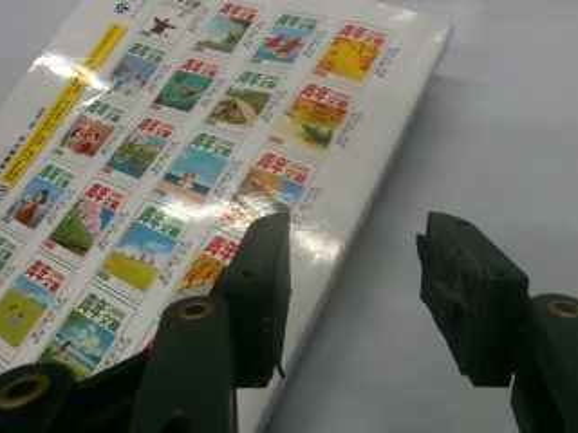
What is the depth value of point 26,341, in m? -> about 0.147 m
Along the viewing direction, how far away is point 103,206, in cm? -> about 16.3 cm
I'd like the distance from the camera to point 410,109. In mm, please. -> about 148 mm
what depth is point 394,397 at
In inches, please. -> about 5.1 in
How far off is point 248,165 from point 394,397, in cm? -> about 9.9 cm
